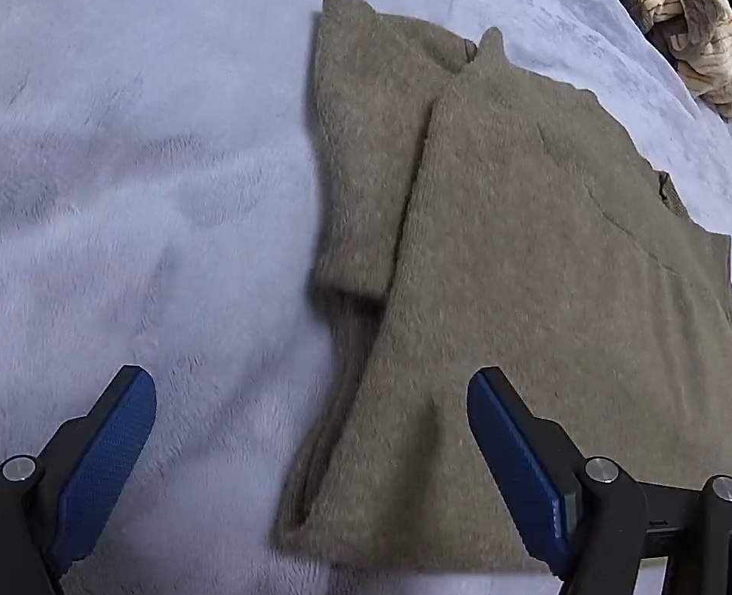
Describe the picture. A folded brown garment lies on a pale lavender fuzzy blanket, with a gripper's black and blue fingers in the foreground.
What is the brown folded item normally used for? Wearing as clothing
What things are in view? Folded brown garment, pale fuzzy blanket, gripper fingers, beige item in the corner
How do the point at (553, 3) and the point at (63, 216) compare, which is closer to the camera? The point at (63, 216).
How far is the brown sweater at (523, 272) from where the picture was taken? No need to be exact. 19 centimeters.
